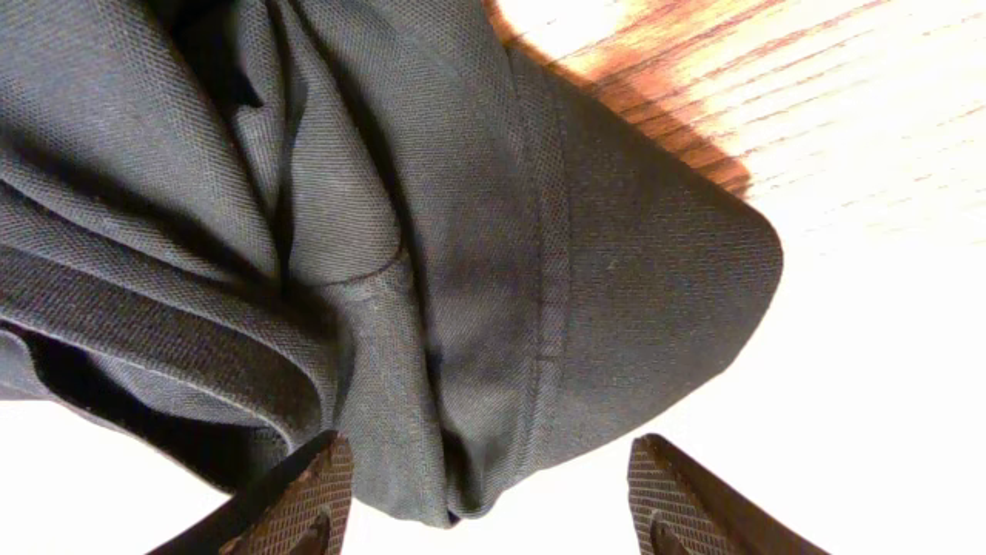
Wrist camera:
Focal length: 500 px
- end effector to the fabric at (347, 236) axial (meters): 0.057
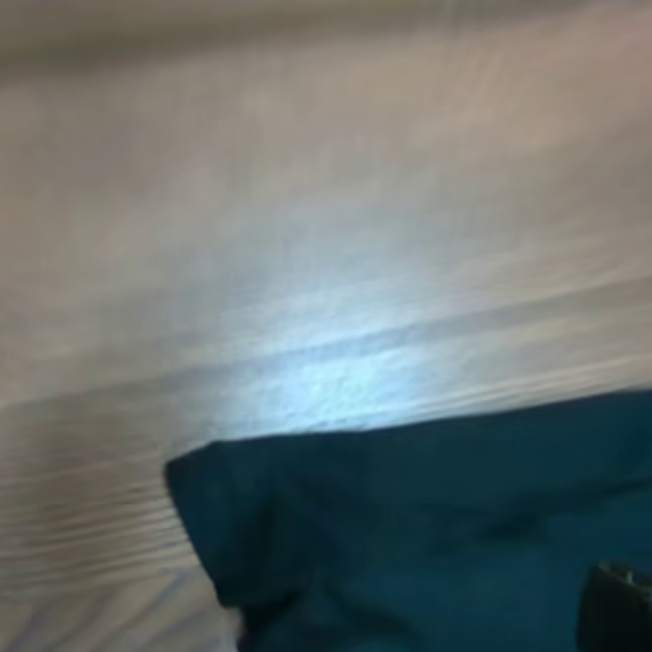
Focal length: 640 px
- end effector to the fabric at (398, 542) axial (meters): 0.161
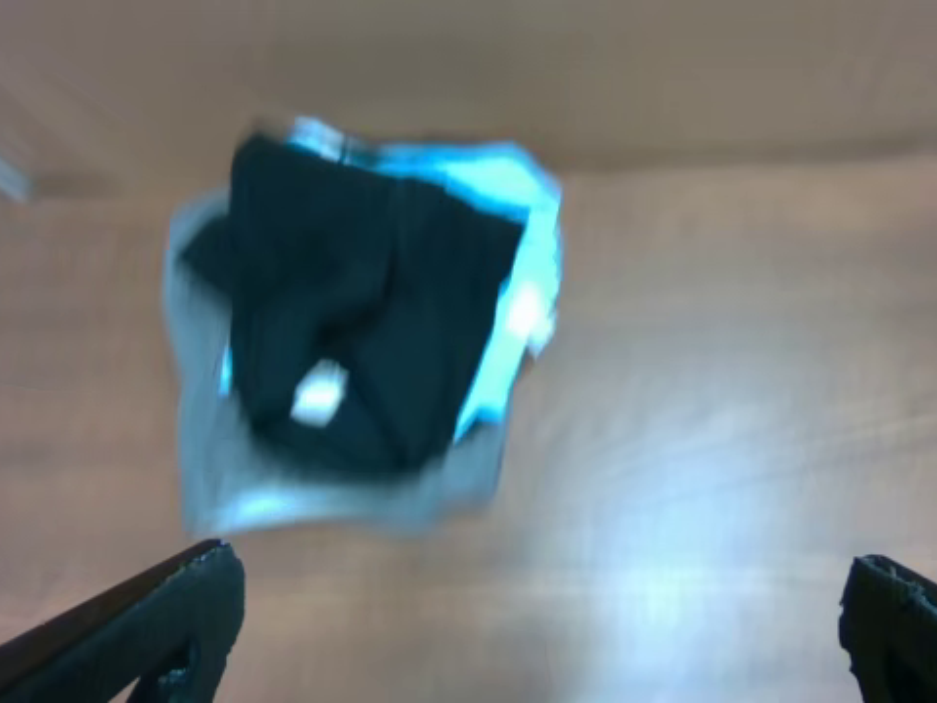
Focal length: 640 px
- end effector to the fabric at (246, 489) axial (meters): 0.279
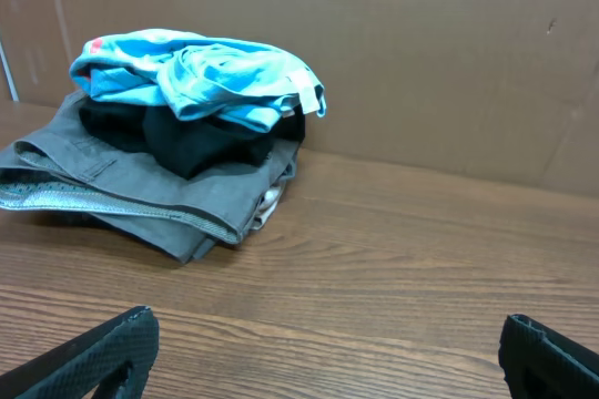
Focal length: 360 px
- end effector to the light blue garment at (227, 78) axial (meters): 0.274
